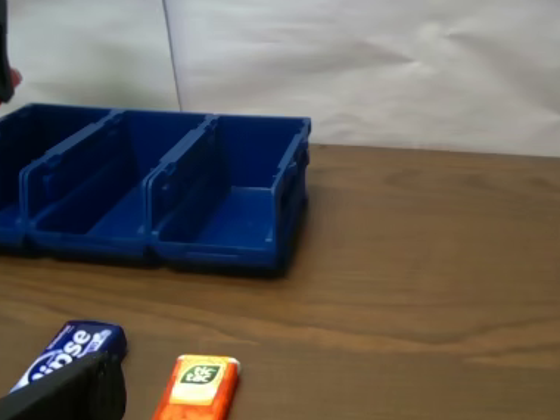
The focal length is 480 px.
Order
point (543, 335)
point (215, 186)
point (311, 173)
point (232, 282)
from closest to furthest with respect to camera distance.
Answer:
point (543, 335) → point (232, 282) → point (215, 186) → point (311, 173)

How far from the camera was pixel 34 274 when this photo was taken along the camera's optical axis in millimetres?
414

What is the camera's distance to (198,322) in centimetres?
35.5

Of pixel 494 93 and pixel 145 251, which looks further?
pixel 494 93

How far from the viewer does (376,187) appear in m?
0.522

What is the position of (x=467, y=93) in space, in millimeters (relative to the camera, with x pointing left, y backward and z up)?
(-223, -547, 139)

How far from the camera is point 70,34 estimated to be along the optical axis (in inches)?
23.62

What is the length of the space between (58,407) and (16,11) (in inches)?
25.22

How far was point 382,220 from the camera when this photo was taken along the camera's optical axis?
0.465 m

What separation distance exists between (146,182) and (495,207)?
338 millimetres

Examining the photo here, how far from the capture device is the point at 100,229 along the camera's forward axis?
46.4cm

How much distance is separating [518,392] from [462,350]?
0.045 m

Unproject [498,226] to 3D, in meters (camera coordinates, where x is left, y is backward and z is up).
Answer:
(-0.214, -0.446, -0.016)

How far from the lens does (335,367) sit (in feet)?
1.021

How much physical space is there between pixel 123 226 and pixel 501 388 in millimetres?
346

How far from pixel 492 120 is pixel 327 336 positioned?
1.225 ft

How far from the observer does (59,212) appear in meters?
0.427

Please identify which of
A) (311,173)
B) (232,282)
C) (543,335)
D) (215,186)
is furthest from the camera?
(311,173)

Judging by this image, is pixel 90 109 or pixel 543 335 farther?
pixel 90 109

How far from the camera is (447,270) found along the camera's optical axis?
15.43 inches

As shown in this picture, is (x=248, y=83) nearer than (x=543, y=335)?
No

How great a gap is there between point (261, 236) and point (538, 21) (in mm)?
380

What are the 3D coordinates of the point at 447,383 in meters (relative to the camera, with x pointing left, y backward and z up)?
(-0.106, -0.293, -0.110)
